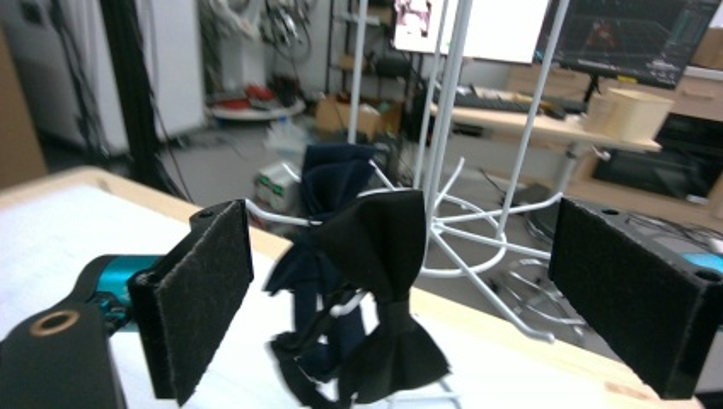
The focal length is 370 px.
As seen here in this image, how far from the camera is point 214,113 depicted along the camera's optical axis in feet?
8.946

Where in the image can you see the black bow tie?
(384, 282)

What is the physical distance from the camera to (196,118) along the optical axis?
252.7 cm

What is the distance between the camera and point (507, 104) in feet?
4.780

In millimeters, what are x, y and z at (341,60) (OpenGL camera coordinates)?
(-156, 1177, -3010)

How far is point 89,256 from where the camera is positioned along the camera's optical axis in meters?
0.465

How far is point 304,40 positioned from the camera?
311.0cm

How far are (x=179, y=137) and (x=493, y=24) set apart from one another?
200.1cm

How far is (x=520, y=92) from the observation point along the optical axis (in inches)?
86.58

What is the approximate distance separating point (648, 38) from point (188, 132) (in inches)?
98.70

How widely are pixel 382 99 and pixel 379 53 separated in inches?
23.71

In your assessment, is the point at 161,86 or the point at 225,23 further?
the point at 225,23

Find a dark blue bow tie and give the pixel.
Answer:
[329, 191]

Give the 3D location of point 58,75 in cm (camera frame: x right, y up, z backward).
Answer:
(-151.7, 64.8, -184.3)

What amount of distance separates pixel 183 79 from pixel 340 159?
252.6 cm

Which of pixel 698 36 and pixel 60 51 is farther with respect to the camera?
pixel 60 51

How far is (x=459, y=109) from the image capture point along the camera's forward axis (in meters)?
1.389

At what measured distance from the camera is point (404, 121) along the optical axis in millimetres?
2878

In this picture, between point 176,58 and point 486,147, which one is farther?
point 176,58
